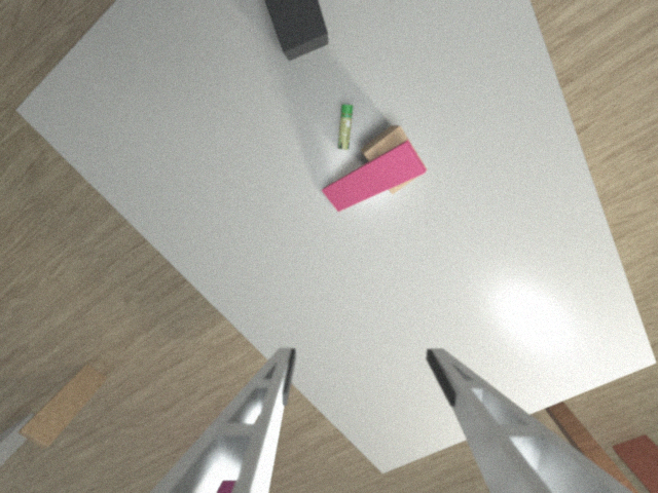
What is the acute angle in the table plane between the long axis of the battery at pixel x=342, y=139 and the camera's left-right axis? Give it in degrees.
Approx. 85°.

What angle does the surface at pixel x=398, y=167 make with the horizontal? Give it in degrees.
Approx. 37°.

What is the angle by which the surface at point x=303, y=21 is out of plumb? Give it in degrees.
Approx. 90°.

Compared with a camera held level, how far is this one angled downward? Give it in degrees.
Approx. 67°.

